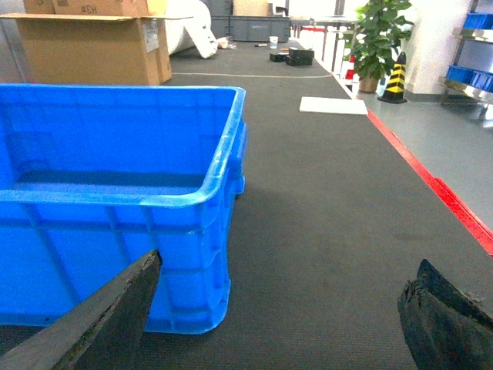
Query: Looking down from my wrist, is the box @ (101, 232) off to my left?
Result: Yes
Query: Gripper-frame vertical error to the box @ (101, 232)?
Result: Down by 77 millimetres
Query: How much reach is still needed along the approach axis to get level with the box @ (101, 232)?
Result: Approx. 112 millimetres
